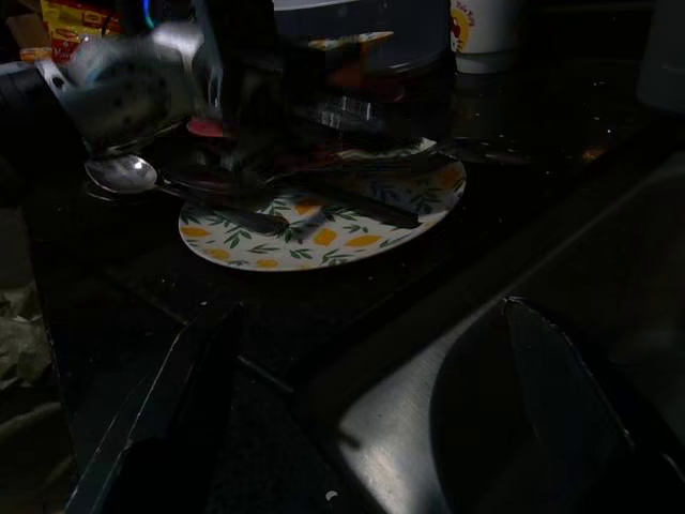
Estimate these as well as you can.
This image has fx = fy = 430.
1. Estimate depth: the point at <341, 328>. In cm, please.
Close to 19.1 cm.
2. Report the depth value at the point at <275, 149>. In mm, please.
Roughly 292 mm from the viewpoint.
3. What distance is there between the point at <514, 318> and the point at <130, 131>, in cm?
Approximately 26.4 cm.
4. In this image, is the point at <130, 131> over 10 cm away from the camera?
yes
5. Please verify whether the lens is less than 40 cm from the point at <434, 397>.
yes
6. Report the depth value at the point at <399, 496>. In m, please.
Looks like 0.161 m.
